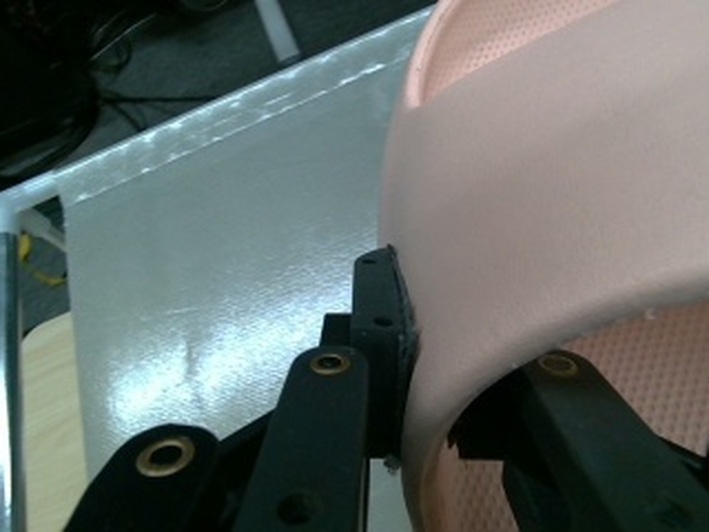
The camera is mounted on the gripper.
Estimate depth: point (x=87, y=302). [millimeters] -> 202 mm.
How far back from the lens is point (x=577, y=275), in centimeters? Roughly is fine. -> 6 cm.
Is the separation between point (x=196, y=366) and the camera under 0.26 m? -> Yep.
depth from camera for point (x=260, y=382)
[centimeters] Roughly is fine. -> 17 cm.
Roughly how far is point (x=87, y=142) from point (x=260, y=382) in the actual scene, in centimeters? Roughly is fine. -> 154 cm.
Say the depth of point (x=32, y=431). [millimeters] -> 390 mm.
